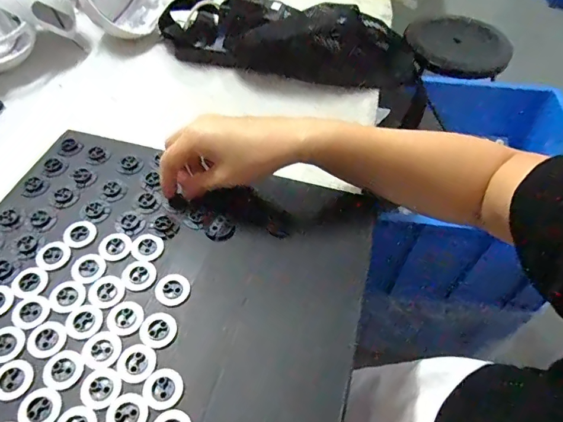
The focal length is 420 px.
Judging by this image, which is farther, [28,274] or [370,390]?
[370,390]

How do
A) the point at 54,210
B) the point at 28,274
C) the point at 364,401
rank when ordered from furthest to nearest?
the point at 364,401 → the point at 54,210 → the point at 28,274

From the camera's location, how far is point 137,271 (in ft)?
1.207

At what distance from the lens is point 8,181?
43.9 centimetres

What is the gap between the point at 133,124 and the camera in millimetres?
513

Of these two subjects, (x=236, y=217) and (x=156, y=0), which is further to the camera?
(x=156, y=0)

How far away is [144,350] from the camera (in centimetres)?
32.9

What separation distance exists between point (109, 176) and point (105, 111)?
129 millimetres

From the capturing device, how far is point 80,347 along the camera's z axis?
0.328 metres

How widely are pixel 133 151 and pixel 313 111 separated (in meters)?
0.225

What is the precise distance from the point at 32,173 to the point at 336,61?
0.375 meters

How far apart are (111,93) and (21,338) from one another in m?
0.323

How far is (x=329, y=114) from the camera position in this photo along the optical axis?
537mm

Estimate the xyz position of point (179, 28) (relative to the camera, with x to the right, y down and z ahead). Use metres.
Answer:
(-0.134, -0.240, 0.552)

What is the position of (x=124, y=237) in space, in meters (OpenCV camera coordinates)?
(-0.145, 0.025, 0.388)

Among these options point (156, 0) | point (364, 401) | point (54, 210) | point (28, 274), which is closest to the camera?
point (28, 274)

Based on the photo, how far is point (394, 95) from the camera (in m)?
0.571

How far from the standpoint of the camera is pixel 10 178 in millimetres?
441

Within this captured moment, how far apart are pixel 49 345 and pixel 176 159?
0.181 metres

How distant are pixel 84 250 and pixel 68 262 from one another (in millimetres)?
17

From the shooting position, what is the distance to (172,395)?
312mm

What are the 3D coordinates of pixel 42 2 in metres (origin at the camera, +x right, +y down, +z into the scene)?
(-0.289, -0.253, 0.509)

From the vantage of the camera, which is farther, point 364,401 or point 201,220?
point 364,401
